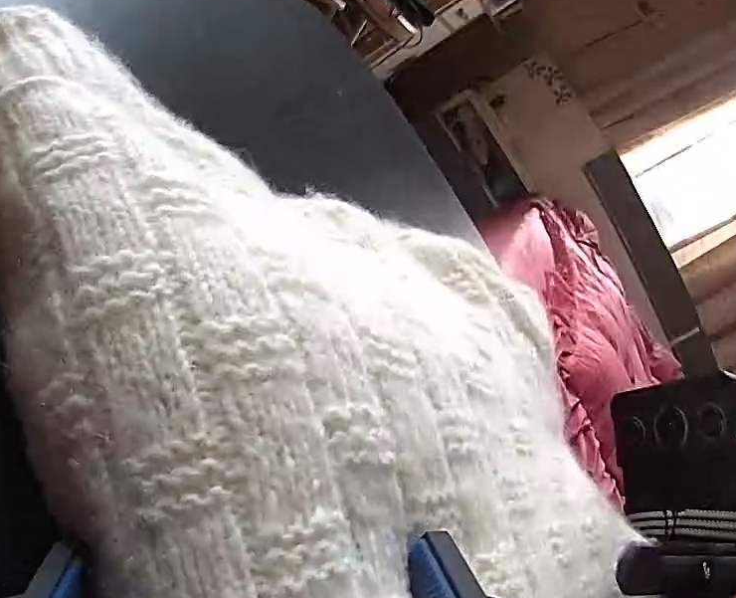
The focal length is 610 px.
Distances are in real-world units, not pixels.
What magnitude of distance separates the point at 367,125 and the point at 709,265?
2813mm

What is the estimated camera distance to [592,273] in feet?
6.28

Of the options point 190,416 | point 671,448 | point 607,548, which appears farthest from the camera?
point 671,448

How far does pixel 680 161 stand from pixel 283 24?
2728 mm

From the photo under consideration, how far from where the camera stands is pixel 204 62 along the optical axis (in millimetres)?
357

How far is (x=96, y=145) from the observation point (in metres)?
0.13

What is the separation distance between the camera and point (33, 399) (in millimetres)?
112

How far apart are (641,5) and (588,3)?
0.26 metres

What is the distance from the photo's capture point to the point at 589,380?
3.547 ft

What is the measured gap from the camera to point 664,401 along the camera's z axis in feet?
0.89

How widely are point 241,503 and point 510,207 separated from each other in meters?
2.64

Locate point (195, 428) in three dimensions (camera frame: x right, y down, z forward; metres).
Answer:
(-0.032, 0.024, 0.108)

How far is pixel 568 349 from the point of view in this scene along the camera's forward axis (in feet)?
3.66

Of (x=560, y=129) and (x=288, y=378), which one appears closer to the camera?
(x=288, y=378)

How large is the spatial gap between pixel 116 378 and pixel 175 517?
2.9cm

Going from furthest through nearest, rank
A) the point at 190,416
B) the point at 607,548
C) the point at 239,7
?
the point at 239,7 > the point at 607,548 > the point at 190,416

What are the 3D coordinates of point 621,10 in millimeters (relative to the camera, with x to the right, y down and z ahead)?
(1243, -1370, 2500)

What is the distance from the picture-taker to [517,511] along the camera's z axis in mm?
151

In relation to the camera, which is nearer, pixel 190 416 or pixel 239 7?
pixel 190 416

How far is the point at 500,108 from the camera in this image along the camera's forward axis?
2761 millimetres

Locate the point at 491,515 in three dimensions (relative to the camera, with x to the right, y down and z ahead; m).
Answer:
(0.032, 0.052, 0.142)

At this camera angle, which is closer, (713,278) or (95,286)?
(95,286)
